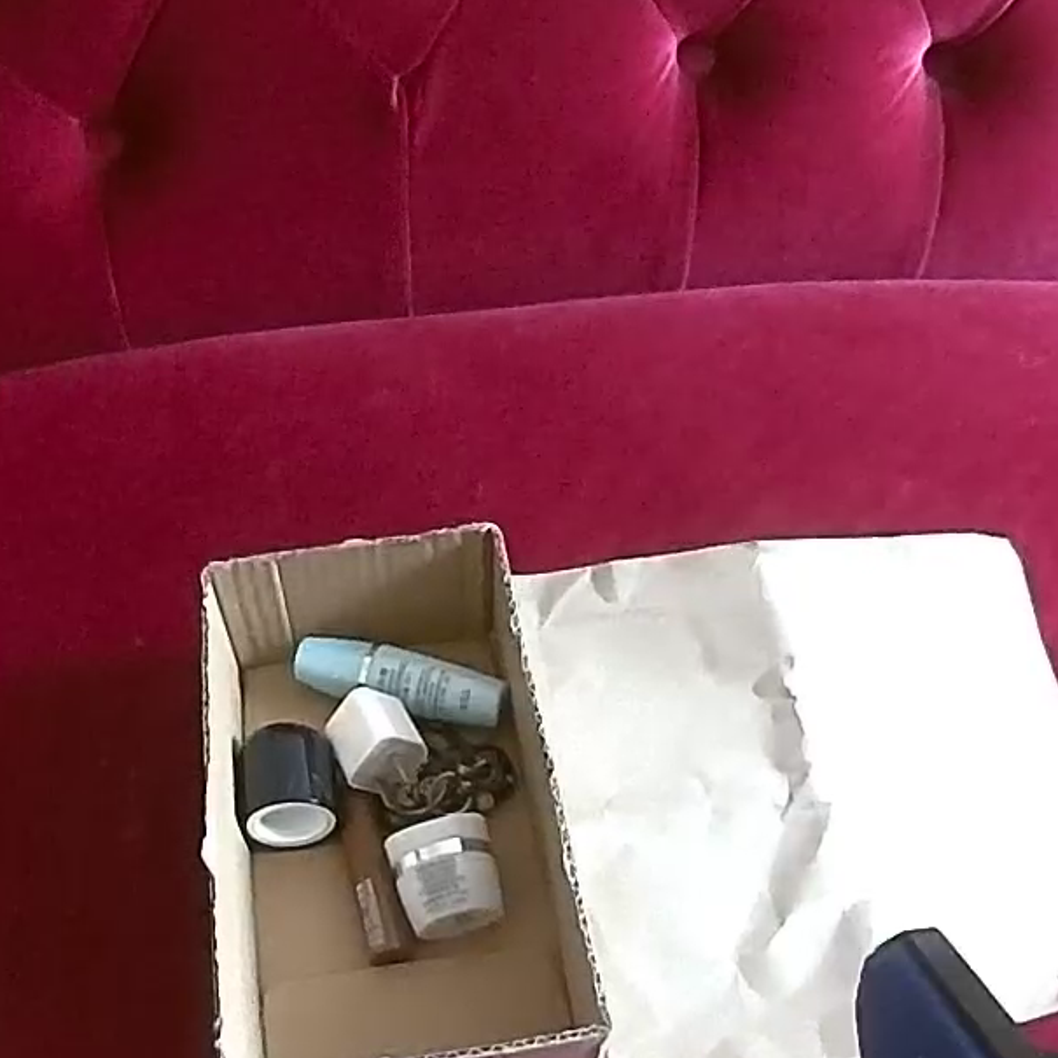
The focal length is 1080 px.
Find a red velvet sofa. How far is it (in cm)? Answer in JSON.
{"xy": [425, 2], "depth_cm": 53.6}
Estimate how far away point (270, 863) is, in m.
0.411
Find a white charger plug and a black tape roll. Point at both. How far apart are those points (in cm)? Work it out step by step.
White charger plug: pixel (376, 737), depth ≈ 40.4 cm
Black tape roll: pixel (287, 784), depth ≈ 39.7 cm
Difference in the image plane ≈ 3.7 cm
Depth difference = 40.4 - 39.7 = 0.7 cm
Total distance = sqrt(difference in the image plane^2 + depth difference^2) = sqrt(3.7^2 + 0.7^2) = 3.8 cm
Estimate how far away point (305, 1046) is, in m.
0.362
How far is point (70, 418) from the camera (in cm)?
60.0
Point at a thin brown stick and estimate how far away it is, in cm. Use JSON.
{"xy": [387, 922], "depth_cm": 37.9}
